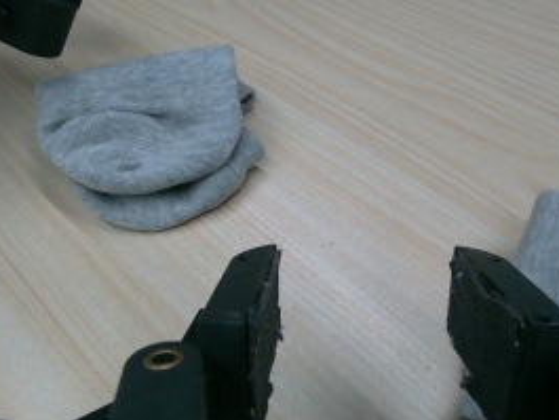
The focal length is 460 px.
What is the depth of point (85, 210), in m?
0.17
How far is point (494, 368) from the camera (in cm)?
7.9
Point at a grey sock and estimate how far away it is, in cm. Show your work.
Location: (161, 210)
Endpoints: (96, 215), (256, 162)
Span in pixels = sqrt((256 - 96)**2 + (215 - 162)**2) = 169 px
True span ~ 6.3 cm
Depth = focal length * true span / span in pixels = 460 * 6.3 / 169 = 17.1 cm
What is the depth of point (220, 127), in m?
0.18
